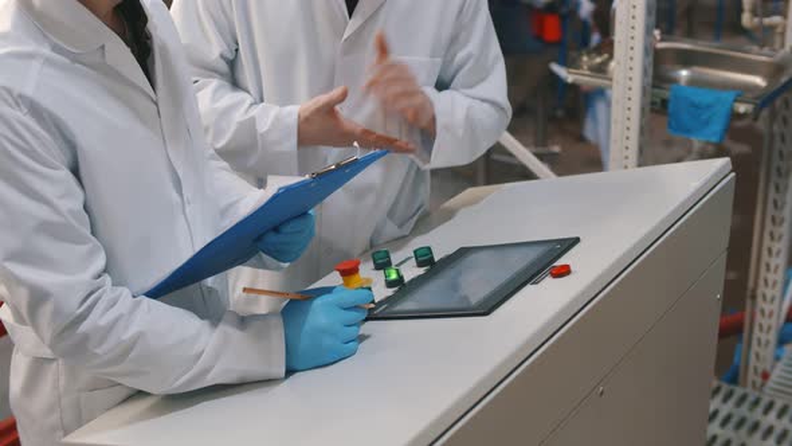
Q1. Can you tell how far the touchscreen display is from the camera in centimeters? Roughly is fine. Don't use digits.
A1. one hundred seventy centimetres

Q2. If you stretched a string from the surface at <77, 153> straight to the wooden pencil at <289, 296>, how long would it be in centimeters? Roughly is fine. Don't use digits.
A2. twenty-nine centimetres

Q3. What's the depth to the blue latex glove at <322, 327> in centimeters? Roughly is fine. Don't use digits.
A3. one hundred fifty-one centimetres

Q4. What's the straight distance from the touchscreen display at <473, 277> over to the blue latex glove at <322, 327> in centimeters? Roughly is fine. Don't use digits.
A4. twenty-seven centimetres

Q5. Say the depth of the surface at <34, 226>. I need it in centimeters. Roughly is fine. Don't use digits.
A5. one hundred thirty-six centimetres

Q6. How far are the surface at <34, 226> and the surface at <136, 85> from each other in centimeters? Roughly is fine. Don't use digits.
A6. twenty-five centimetres

